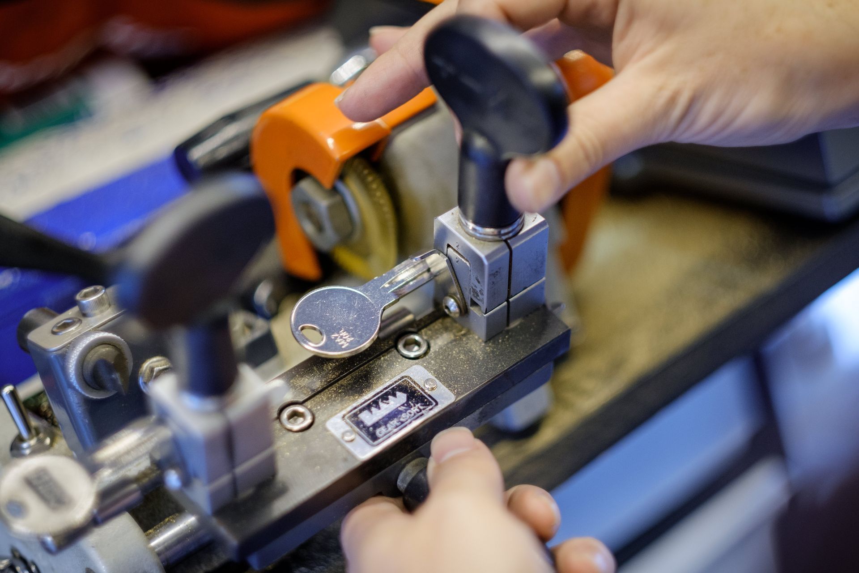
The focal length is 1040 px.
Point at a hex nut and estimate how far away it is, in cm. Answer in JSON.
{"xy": [321, 214], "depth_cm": 34.0}
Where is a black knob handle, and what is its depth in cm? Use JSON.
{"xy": [494, 112], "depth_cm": 23.6}
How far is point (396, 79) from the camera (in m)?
0.307
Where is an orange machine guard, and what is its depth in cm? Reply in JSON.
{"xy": [343, 139], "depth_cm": 32.4}
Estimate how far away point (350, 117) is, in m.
0.319
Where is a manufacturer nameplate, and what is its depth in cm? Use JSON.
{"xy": [389, 411], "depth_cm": 26.5}
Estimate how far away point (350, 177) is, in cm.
33.8
